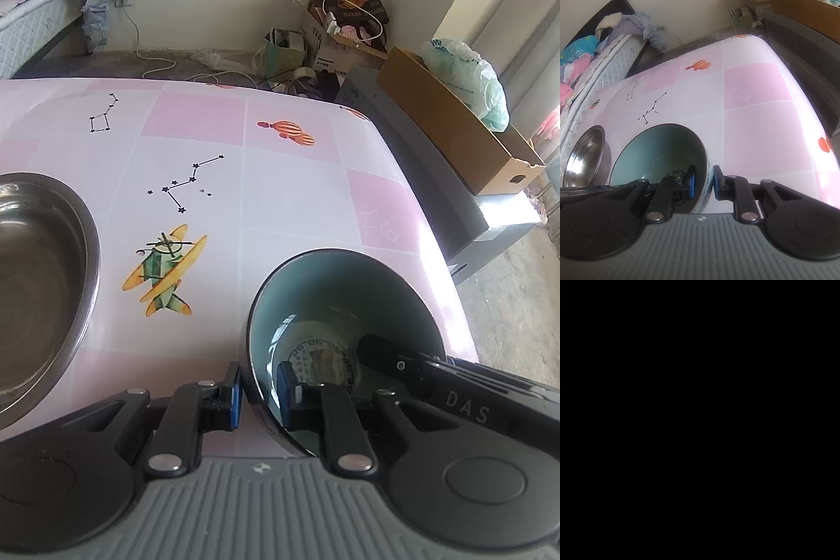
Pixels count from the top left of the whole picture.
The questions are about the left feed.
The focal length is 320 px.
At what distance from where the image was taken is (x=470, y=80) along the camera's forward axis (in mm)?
522

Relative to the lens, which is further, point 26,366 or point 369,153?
point 369,153

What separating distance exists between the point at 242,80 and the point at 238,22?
35.7cm

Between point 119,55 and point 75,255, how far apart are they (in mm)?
1592

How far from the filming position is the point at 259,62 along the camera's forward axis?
121.3 cm

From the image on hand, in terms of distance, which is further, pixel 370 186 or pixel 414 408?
pixel 370 186

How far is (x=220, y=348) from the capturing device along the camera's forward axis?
0.190 m

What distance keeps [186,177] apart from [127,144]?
0.073m

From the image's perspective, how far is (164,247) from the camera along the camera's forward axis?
0.699ft

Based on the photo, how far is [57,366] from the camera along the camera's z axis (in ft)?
0.383

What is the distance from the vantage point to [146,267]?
7.95 inches

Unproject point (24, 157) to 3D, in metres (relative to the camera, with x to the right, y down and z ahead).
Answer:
(-0.234, -0.119, 0.214)

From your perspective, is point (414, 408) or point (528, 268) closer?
point (414, 408)

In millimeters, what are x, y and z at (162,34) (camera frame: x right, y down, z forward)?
(-541, -1203, 1141)

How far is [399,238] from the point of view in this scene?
0.285m

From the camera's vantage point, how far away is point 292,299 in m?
0.177

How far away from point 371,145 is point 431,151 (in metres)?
0.331
